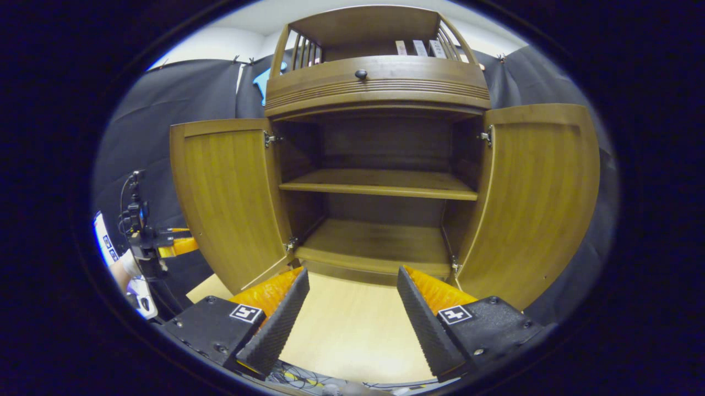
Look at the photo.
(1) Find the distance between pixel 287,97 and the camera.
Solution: 34.9 cm
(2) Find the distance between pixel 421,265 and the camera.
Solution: 49.7 cm
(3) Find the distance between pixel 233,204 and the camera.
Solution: 35.3 cm
